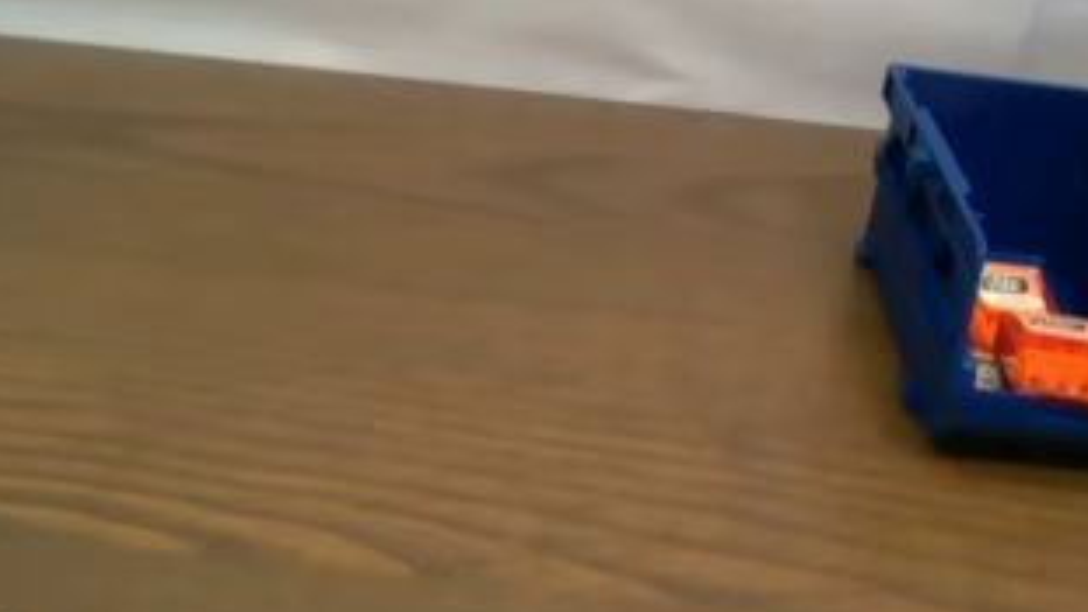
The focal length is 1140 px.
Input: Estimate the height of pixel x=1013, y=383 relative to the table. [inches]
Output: 1.3 in
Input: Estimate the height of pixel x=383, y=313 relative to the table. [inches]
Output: 0.0 in
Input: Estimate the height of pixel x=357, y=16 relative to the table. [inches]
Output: 1.2 in
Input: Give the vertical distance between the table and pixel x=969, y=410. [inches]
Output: 1.0 in
